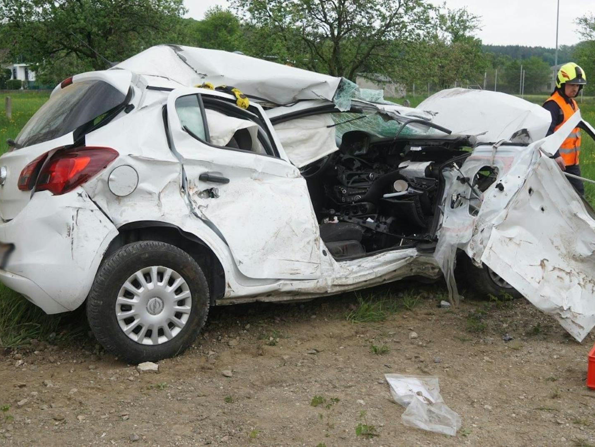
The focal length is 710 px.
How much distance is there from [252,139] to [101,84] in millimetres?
1102

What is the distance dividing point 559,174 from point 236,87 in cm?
255

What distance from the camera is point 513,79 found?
237ft

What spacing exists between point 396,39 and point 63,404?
1465 cm

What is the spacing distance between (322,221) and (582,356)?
2420 millimetres

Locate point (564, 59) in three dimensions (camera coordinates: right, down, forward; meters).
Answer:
(29.01, -17.74, 77.20)

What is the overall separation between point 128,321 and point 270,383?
94 centimetres

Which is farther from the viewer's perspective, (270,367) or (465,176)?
(465,176)

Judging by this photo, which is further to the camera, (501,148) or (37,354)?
(501,148)

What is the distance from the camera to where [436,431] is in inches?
144

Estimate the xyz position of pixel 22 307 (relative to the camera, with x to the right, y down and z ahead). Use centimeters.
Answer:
(-194, 59, 498)

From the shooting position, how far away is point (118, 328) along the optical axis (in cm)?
422

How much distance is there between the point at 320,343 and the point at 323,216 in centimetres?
163

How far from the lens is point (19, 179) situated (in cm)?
428

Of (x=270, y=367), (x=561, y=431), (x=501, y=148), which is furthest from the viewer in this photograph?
(x=501, y=148)

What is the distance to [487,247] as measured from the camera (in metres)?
4.85

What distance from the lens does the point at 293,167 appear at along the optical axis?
507cm

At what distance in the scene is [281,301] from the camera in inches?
197

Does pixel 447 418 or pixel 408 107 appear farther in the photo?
pixel 408 107

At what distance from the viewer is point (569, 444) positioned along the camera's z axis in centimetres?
358

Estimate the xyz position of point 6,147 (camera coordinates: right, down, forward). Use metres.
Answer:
(-5.62, -1.46, 13.62)

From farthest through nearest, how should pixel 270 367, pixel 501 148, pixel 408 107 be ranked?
pixel 408 107, pixel 501 148, pixel 270 367

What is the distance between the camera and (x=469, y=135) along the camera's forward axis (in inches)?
231
